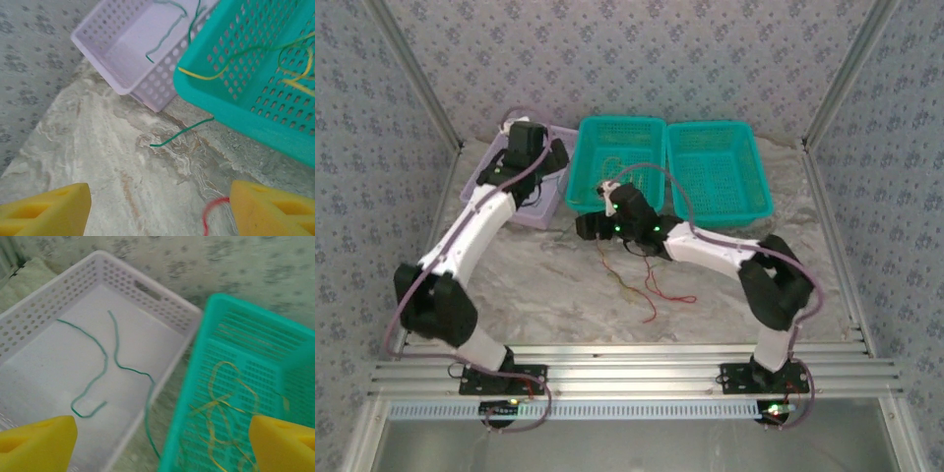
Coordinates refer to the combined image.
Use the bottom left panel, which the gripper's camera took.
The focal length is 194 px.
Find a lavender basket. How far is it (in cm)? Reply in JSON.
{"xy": [44, 319], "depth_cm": 35.4}
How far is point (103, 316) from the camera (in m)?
0.410
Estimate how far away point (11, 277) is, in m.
0.431
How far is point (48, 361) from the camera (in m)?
0.342
